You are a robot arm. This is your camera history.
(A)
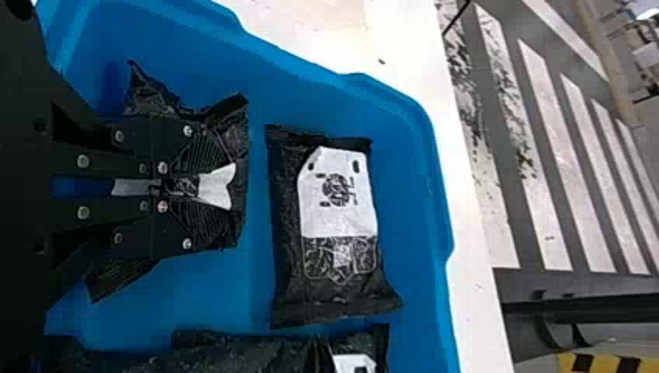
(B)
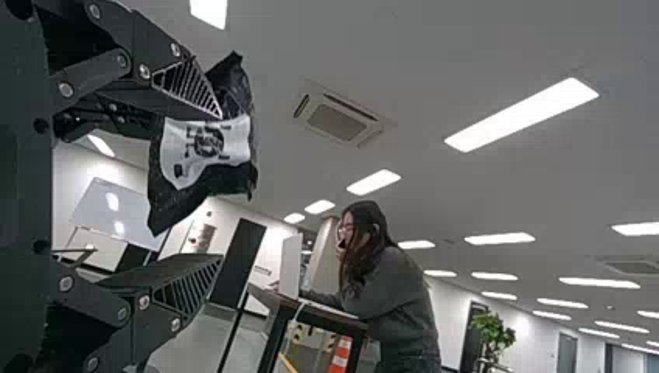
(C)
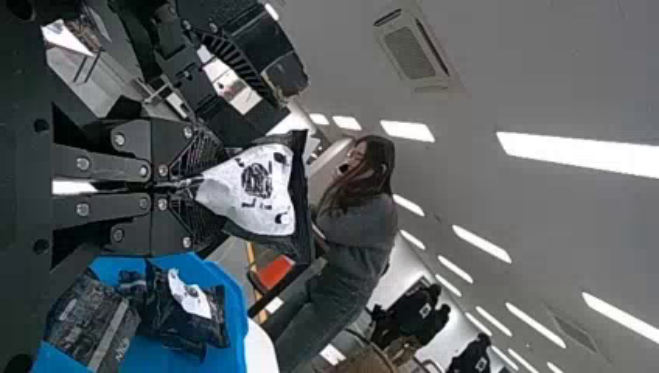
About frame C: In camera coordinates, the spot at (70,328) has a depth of 324 millimeters.
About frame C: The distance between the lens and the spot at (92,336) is 331 millimeters.
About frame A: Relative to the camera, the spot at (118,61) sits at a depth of 180 millimeters.
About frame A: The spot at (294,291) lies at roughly 205 millimeters from the camera.
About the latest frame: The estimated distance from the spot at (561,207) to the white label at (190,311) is 3605 millimeters.
